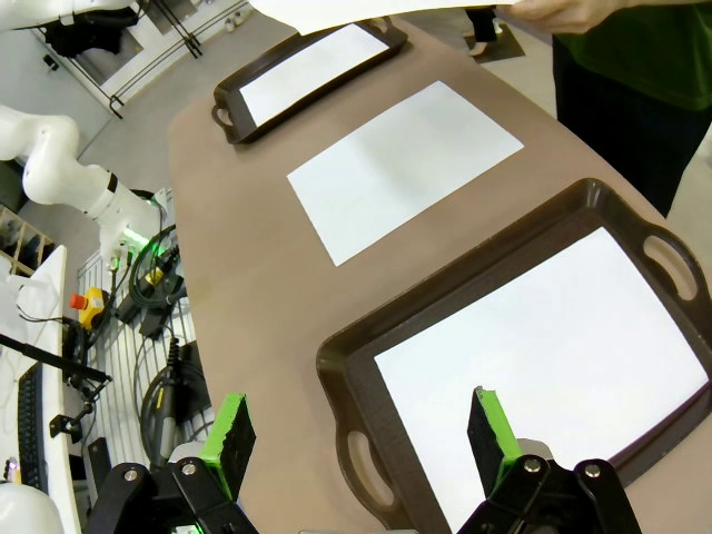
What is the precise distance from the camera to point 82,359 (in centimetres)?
79.5

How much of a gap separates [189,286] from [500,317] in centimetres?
46.1

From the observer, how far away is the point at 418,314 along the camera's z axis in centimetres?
42.9

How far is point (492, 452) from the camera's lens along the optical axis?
10.2 centimetres

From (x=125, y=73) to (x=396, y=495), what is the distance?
16.338 ft

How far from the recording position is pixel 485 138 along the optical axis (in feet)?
1.683

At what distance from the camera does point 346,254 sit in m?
0.512

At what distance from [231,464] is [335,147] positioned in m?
0.571

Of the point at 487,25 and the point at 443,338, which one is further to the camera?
the point at 487,25

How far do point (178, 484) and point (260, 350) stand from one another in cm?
42.1

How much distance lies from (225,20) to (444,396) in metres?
4.598

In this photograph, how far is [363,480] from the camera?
36.0 centimetres

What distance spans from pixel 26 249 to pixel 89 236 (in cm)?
92.1

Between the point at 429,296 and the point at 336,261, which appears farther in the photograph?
the point at 336,261

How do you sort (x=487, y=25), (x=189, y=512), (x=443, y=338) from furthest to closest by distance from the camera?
(x=487, y=25)
(x=443, y=338)
(x=189, y=512)

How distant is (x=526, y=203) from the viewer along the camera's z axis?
0.447 meters

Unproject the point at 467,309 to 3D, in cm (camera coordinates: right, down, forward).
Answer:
(11.6, 3.3, 41.2)

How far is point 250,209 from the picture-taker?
62.2cm

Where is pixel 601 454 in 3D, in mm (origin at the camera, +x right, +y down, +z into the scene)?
(224, 162, 296)

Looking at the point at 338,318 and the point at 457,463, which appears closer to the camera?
the point at 457,463

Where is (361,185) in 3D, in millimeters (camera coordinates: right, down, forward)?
(5, -131, 556)

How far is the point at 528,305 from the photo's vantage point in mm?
389

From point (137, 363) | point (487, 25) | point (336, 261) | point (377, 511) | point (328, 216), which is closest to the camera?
point (377, 511)
